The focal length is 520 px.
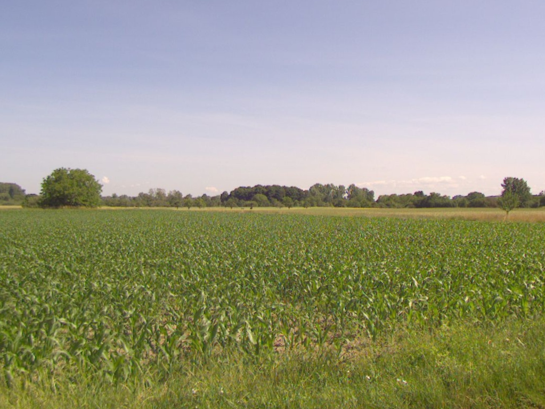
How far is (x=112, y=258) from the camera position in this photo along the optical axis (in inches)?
698

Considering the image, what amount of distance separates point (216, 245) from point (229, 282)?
1026 cm

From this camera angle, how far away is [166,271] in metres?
14.1

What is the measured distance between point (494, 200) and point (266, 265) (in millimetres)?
62297

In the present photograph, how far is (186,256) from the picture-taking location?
1791 cm

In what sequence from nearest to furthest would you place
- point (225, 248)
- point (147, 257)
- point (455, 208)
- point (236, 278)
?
1. point (236, 278)
2. point (147, 257)
3. point (225, 248)
4. point (455, 208)

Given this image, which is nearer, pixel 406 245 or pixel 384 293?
pixel 384 293

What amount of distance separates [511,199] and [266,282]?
63973mm

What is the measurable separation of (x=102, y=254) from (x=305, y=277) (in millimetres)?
9352

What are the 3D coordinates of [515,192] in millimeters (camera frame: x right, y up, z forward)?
(31037, 1544, 69140)

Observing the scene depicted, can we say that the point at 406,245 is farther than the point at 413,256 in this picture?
Yes

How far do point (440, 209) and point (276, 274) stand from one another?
62434 mm

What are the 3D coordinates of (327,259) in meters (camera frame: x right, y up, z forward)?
(1.77, -1.71, 17.24)

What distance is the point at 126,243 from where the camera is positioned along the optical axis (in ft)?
76.2

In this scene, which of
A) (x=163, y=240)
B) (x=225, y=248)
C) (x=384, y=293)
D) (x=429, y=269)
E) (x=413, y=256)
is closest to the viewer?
(x=384, y=293)

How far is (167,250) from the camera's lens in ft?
68.0

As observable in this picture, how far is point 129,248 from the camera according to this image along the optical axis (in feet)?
68.0

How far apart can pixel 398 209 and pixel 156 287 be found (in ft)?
221

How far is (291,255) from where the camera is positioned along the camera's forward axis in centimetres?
1684

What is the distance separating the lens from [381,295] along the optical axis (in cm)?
997

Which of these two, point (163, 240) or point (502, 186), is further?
point (502, 186)

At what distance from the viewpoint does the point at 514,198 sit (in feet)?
224

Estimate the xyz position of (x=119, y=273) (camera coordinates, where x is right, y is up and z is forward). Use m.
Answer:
(-3.75, -1.63, 12.66)
